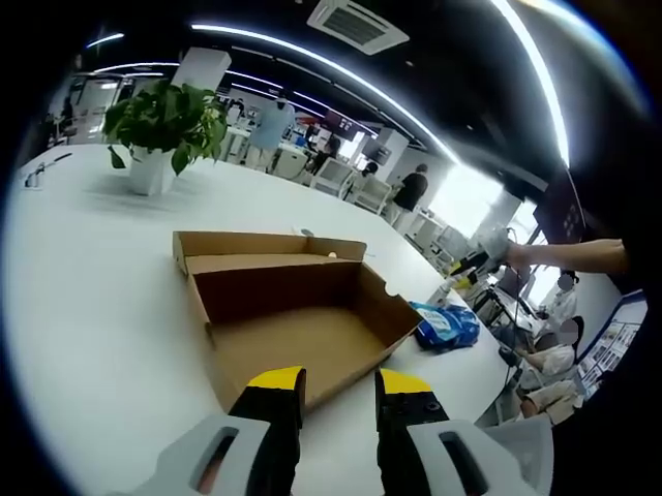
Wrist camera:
Q1. Need depth of the point at 191,373 from the camera.
A. 17 centimeters
B. 12 centimeters
A1. A

Q2. The point at 465,181 is how far from the camera?
A. 233 centimeters
B. 402 centimeters
A2. B

Q3. Could you figure out which of the point at 400,123 and the point at 388,269 is farther away?
A. the point at 388,269
B. the point at 400,123
A3. B

Q4. The point at 309,212 and the point at 479,363: which of them is farther from the lens?
A. the point at 309,212
B. the point at 479,363
A4. A

Q5. Depth estimate for the point at 493,375, please.
A. 45 centimeters
B. 30 centimeters
A5. A

